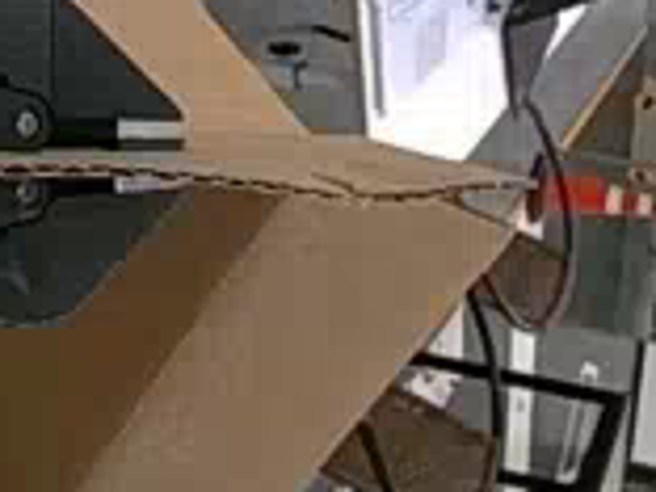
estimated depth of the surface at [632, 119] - 7.78 metres
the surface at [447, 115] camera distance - 1.35 metres
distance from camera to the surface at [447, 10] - 1.26 metres
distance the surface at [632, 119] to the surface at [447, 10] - 7.04 metres
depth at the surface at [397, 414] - 1.89 metres
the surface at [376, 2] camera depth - 1.05 metres
